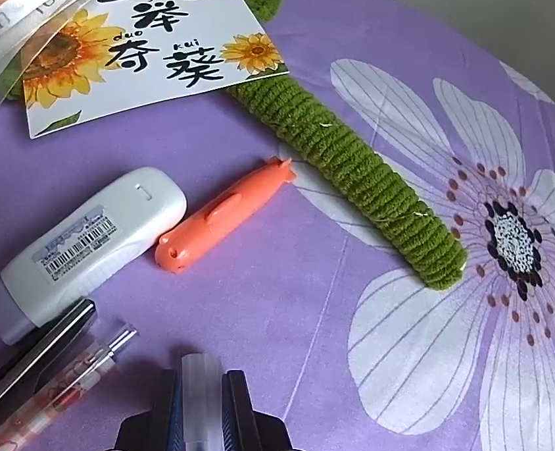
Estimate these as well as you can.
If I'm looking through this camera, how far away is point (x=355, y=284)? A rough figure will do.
Around 0.16m.
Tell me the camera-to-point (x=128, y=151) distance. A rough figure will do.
Around 0.16m.
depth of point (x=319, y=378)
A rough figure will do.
Around 0.13m.
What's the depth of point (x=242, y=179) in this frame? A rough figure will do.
Around 0.15m.
